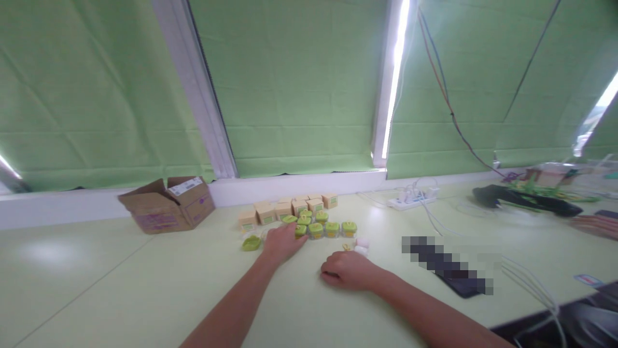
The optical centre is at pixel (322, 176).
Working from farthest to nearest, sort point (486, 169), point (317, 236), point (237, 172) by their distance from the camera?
1. point (486, 169)
2. point (237, 172)
3. point (317, 236)

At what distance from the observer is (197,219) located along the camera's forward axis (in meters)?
0.580

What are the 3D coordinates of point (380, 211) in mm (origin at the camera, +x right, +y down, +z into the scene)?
(233, 188, 632)

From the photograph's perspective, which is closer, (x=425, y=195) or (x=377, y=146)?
(x=425, y=195)

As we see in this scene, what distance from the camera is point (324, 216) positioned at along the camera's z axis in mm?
550

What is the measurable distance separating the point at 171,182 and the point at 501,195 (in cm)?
132.1

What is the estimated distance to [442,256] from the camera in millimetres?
382

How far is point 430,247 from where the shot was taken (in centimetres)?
39.8

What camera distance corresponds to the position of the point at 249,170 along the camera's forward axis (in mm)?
749

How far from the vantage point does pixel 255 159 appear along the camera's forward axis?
747 millimetres

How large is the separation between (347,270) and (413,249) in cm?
23.7

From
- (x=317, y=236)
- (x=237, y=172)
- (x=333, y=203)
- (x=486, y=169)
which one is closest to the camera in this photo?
(x=317, y=236)

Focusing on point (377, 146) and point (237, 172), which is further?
point (377, 146)

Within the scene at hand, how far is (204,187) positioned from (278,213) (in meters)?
0.355

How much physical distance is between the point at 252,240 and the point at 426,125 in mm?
953

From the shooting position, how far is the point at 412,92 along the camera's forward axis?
67.9 centimetres

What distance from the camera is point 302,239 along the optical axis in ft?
1.419

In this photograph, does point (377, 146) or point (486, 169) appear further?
point (486, 169)

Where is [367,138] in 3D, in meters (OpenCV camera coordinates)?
(0.242, -0.263, 0.831)

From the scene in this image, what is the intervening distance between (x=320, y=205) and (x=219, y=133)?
0.580 metres

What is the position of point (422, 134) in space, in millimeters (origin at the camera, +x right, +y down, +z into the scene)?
(489, -268, 764)

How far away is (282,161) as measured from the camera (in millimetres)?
768

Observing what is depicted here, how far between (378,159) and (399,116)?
28.3 centimetres
